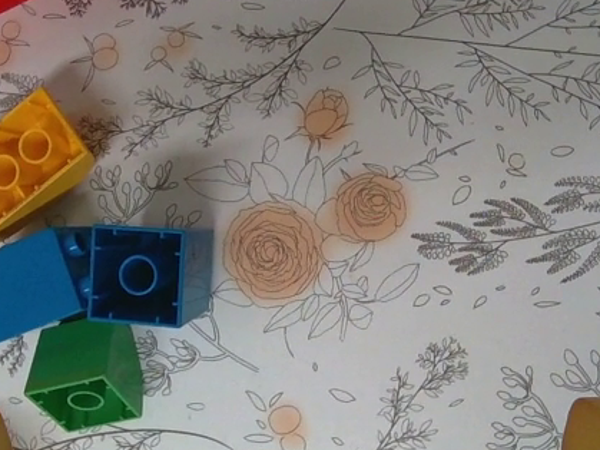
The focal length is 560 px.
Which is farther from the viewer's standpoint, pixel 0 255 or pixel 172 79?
pixel 172 79

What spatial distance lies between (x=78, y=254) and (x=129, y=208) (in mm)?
32

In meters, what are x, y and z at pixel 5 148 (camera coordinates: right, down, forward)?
(-0.114, -0.030, 0.210)

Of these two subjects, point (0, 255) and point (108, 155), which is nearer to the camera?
point (0, 255)

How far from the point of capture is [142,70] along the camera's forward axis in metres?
0.223

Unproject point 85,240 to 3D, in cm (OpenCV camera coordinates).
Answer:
(-7.9, 0.5, 20.3)

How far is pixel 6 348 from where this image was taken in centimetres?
22.8

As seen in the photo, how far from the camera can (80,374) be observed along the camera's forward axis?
7.63 inches

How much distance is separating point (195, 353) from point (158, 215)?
0.186 ft

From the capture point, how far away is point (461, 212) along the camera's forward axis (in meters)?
0.212

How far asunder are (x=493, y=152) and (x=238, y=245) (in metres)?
0.103

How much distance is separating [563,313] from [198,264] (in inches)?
5.33

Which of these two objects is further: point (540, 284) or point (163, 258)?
point (540, 284)

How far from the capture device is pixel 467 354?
0.212 metres

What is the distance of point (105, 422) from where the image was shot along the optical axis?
212 millimetres

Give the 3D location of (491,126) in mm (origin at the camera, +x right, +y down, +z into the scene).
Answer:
(72, -37, 211)

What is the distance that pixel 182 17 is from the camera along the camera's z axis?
221 millimetres

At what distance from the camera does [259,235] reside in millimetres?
219

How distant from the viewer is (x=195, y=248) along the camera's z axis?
0.202m

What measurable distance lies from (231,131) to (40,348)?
110 mm

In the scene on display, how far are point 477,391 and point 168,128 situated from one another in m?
0.156
